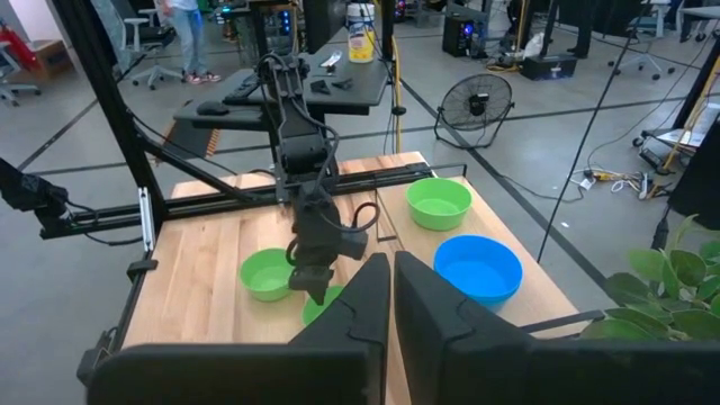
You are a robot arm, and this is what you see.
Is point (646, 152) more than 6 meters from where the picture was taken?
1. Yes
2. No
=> 2
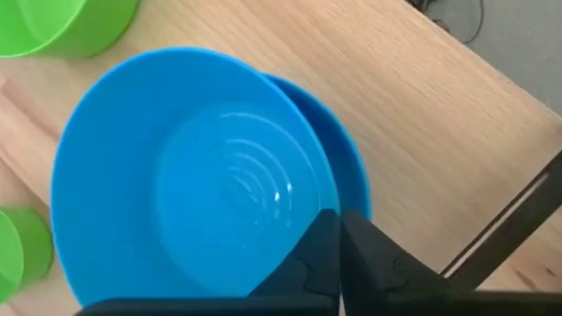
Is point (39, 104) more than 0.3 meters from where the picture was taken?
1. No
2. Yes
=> 2
